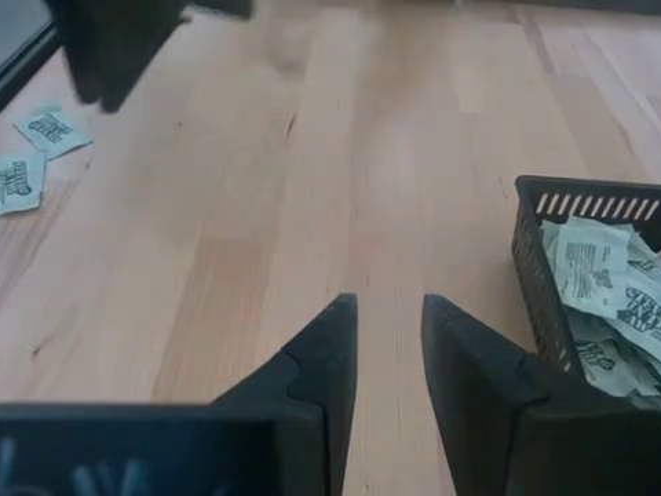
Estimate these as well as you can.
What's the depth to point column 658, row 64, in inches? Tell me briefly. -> The estimated depth of point column 658, row 64 from the camera is 18.1 in.
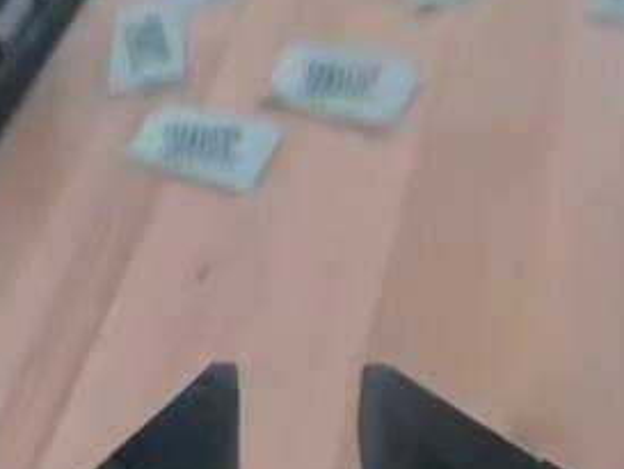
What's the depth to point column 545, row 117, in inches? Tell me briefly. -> The estimated depth of point column 545, row 117 from the camera is 11.6 in.
